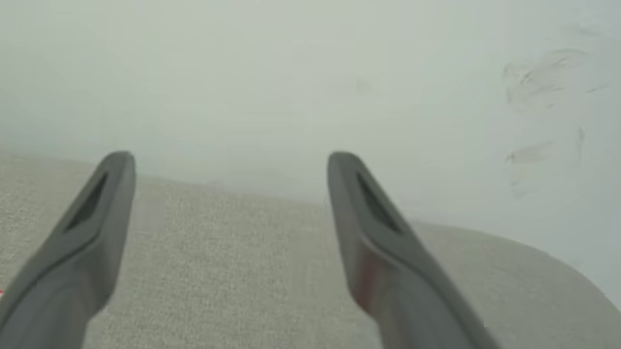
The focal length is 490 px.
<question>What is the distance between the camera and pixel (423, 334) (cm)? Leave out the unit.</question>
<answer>7.3</answer>
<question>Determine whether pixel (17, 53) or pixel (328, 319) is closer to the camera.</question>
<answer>pixel (328, 319)</answer>
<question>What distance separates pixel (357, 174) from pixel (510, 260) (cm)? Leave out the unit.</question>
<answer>38.3</answer>
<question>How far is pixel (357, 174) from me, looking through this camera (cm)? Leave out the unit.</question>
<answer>10.1</answer>
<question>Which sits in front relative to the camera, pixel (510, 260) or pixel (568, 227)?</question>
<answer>pixel (510, 260)</answer>
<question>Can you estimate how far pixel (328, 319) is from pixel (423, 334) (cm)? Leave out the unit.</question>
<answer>24.9</answer>
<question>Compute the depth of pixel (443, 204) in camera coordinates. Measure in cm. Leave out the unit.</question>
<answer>62.9</answer>
